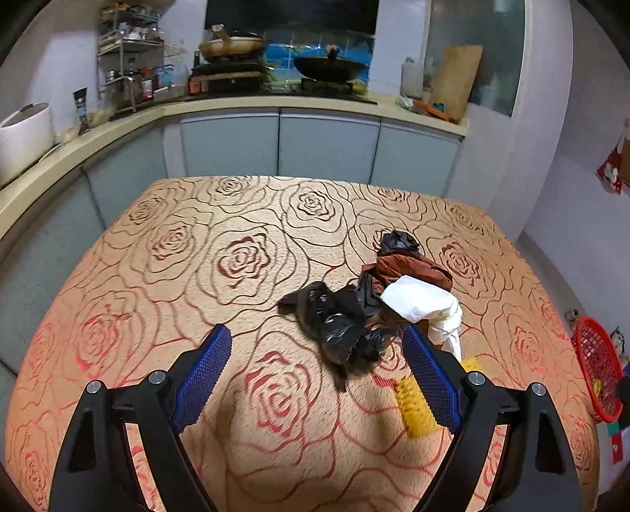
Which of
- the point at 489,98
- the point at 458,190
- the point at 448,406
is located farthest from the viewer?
the point at 458,190

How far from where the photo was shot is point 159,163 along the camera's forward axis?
735 millimetres

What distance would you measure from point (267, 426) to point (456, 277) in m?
0.248

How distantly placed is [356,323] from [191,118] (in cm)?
89.5

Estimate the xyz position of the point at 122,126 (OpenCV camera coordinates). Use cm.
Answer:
(-51.0, -35.0, 43.8)

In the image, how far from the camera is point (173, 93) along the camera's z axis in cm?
79.9

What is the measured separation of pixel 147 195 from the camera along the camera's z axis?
13.65 inches

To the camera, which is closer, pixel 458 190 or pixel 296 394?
pixel 296 394

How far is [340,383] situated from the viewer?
0.160 metres

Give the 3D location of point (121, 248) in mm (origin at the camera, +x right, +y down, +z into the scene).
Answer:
(-243, -12, 243)

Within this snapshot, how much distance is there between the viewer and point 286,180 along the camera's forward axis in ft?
1.279

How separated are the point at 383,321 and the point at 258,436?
0.125m

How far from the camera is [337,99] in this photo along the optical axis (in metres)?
0.742

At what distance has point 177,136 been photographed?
0.736 meters

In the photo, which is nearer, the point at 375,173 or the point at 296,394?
the point at 296,394

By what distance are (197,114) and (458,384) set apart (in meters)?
0.953

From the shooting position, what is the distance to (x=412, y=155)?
0.880 meters

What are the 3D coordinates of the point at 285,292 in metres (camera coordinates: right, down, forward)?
(-0.027, 0.033, 0.220)

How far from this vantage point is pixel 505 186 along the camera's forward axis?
68.4 centimetres

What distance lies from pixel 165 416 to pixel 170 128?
96.7cm

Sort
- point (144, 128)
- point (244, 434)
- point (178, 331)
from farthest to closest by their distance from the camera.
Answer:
point (144, 128), point (178, 331), point (244, 434)

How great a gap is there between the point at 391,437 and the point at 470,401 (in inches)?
3.97

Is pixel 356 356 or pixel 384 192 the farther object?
pixel 384 192
